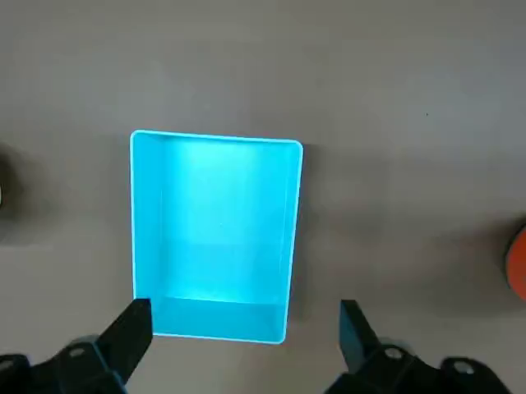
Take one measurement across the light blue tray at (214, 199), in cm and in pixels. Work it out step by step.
Physical size ≈ 33.2 cm
Opposite edges: (204, 338), (217, 136)
Size in pixels = √((217 − 204)² + (338 − 136)²) = 202 px
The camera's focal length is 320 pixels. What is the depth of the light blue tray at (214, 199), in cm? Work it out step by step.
Distance from the camera = focal length × physical size ÷ size in pixels = 320 × 33.2 ÷ 202 = 52.6 cm
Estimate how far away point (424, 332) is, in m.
0.606
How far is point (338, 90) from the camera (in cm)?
51.9
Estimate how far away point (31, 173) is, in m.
0.556
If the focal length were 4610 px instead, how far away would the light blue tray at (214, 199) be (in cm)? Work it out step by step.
Distance from the camera = focal length × physical size ÷ size in pixels = 4610 × 33.2 ÷ 202 = 757.7 cm
